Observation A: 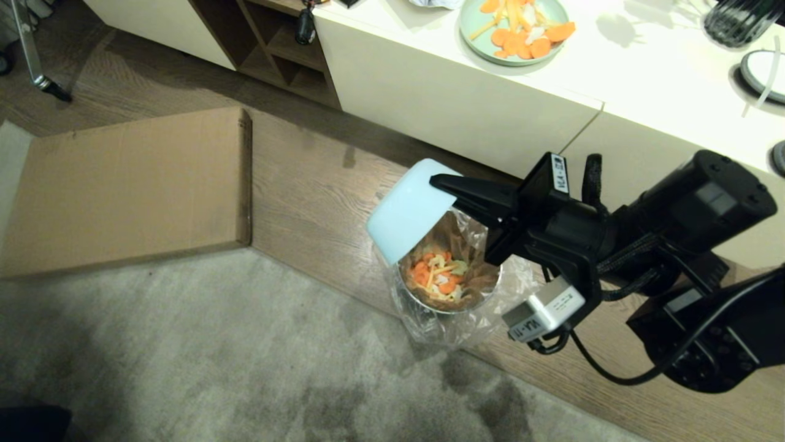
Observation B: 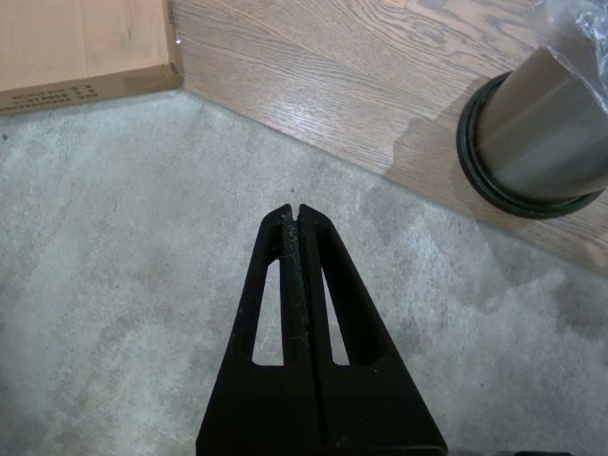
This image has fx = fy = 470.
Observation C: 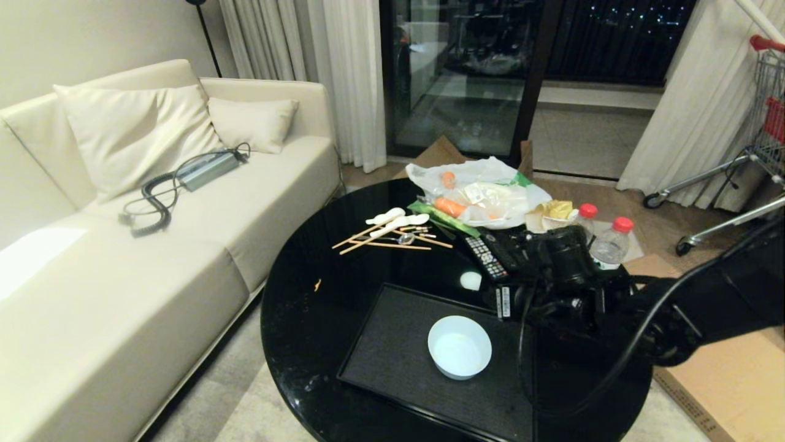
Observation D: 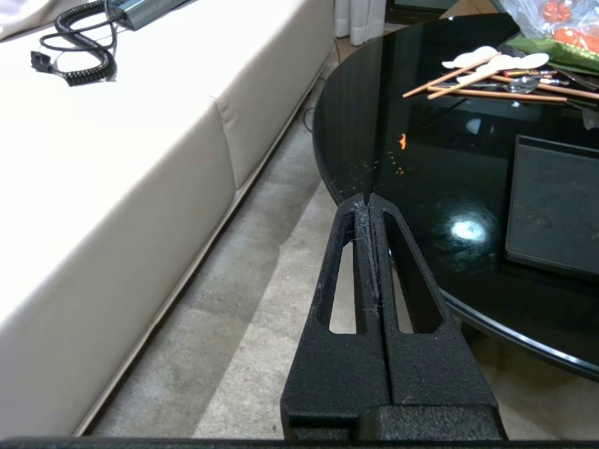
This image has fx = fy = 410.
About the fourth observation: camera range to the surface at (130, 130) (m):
0.77
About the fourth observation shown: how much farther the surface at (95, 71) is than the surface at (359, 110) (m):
0.20
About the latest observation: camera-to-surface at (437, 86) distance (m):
0.75
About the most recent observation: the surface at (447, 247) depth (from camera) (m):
0.48
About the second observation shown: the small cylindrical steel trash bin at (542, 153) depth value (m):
0.61
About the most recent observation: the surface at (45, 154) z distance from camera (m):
0.73
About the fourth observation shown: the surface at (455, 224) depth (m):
0.50
